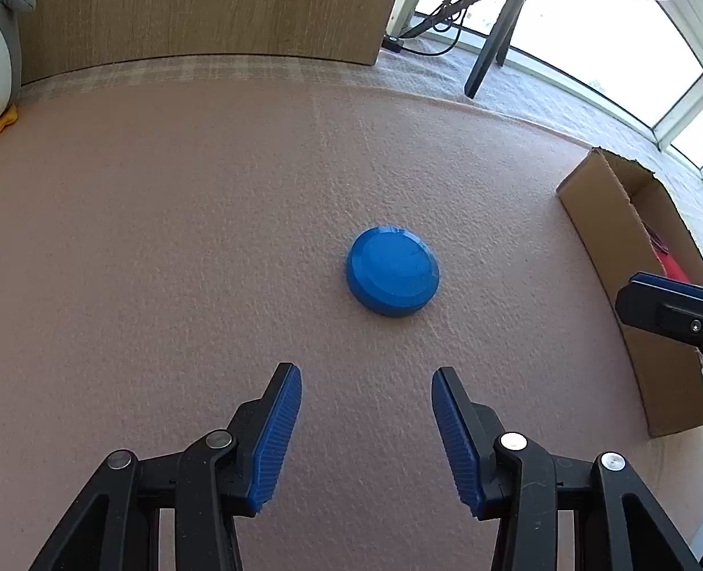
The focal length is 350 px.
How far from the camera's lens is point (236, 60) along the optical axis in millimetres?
260

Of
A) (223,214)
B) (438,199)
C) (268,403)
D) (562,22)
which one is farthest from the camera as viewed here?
(562,22)

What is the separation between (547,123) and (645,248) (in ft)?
0.846

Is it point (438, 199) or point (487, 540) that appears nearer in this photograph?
point (487, 540)

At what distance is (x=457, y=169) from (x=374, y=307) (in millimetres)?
148

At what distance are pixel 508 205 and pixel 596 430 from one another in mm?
185

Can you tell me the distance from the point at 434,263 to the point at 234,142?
0.149 metres

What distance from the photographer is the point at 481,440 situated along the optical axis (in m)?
0.076

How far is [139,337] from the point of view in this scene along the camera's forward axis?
14.0 centimetres

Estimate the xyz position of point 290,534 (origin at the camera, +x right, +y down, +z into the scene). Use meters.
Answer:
(-0.027, 0.105, 0.119)

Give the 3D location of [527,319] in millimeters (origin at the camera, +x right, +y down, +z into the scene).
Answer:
(114, 22, 206)

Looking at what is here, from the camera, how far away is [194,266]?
0.163 m

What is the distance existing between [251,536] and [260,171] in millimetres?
195

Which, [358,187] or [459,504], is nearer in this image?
[459,504]

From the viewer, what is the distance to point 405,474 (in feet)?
0.474

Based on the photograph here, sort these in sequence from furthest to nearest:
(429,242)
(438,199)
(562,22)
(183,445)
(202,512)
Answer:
(562,22)
(438,199)
(429,242)
(183,445)
(202,512)

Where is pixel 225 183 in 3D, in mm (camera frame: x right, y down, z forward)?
(-75, -60, 191)

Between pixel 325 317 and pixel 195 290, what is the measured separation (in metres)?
0.065

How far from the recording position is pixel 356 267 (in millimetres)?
174

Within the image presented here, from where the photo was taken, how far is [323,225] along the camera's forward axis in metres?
0.195

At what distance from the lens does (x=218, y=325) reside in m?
0.154

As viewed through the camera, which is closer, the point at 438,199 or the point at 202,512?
the point at 202,512

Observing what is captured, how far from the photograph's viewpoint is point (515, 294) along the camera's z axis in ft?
0.699
